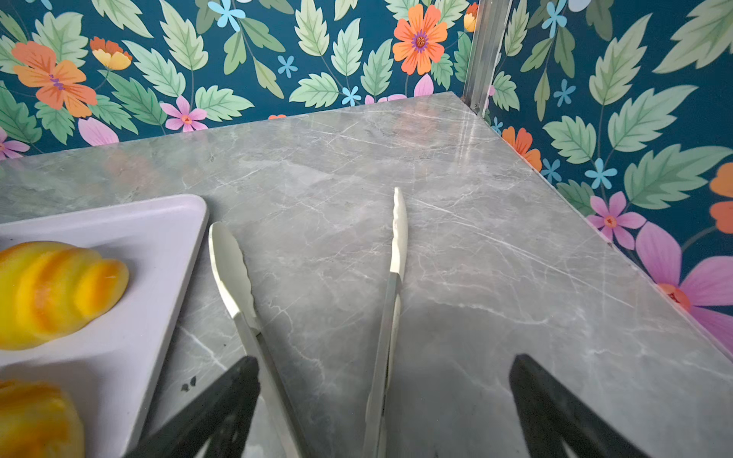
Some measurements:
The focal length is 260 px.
Question: How far to the side of the end effector does the croissant seen at (82, 277) lie?
Answer: left 21.3 centimetres

Question: Tell me the along-axis distance from the gripper's tips to the croissant seen at (82, 277).
Answer: about 8.7 centimetres

